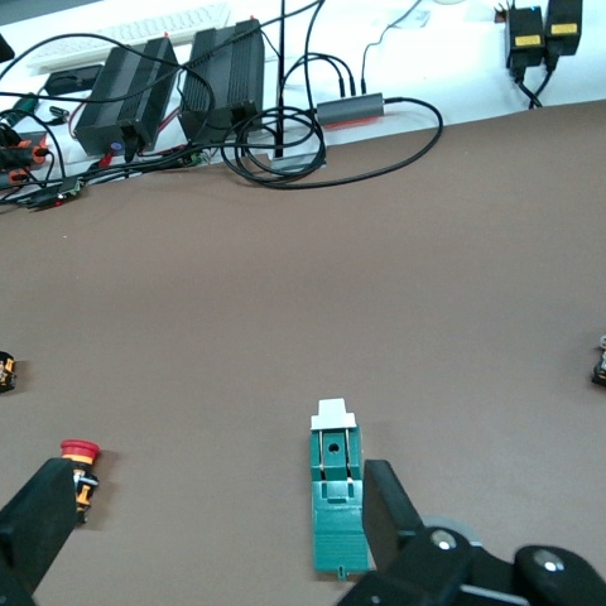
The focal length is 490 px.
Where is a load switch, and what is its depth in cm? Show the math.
Location: (338, 505)
Edge pixels: (326, 399), (344, 579)
Span in the image = √((344 − 326)² + (579 − 399)²) = 181 px
True span ≈ 14.1 cm
Depth = focal length × true span ÷ span in the image = 490 × 14.1 ÷ 181 = 38.2 cm
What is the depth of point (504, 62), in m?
0.72
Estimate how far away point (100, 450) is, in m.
0.51
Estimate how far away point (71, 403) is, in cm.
55.4
